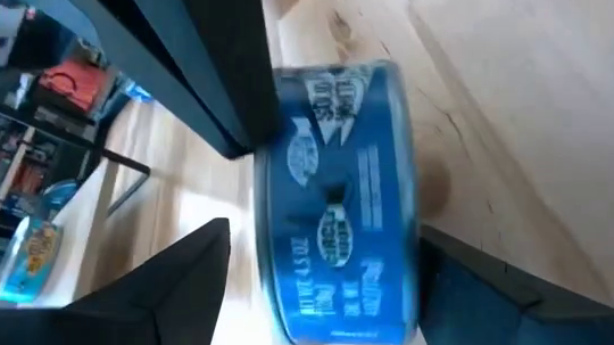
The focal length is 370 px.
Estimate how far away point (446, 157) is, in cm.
14.4
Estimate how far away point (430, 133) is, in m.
0.154
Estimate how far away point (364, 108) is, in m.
0.080
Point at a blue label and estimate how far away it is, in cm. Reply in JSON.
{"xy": [342, 229], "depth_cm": 7.7}
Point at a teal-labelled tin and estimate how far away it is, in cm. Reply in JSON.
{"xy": [24, 270], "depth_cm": 35.3}
